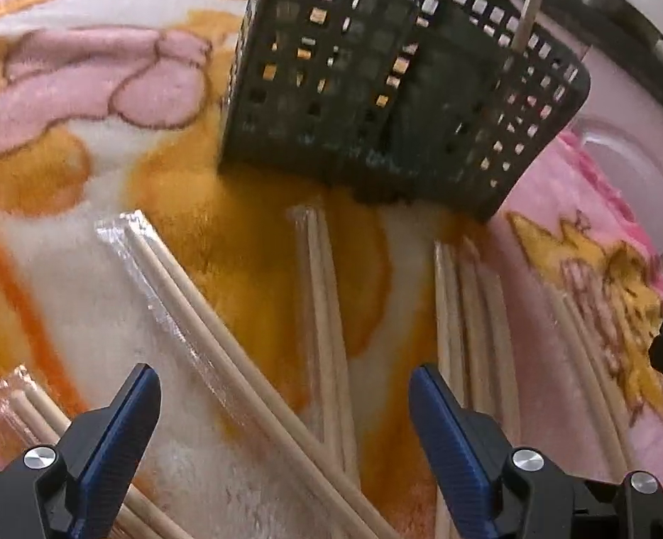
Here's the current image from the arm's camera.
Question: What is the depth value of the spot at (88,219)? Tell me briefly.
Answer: The spot at (88,219) sits about 15.6 centimetres away.

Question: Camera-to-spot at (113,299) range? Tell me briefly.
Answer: That's 14.1 centimetres.

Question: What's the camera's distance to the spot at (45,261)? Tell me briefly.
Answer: Maybe 13.6 centimetres.

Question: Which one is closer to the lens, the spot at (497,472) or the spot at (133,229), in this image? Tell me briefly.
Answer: It looks like the spot at (497,472) is nearer.

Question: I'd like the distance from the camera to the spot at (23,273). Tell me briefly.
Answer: Somewhere near 13.0 centimetres.

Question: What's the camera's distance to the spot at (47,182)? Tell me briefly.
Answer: Approximately 15.7 centimetres.

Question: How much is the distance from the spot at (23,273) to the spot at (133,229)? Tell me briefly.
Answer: The distance is about 4.8 centimetres.

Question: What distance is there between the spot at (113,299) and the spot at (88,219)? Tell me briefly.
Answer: My estimate is 4.0 centimetres.

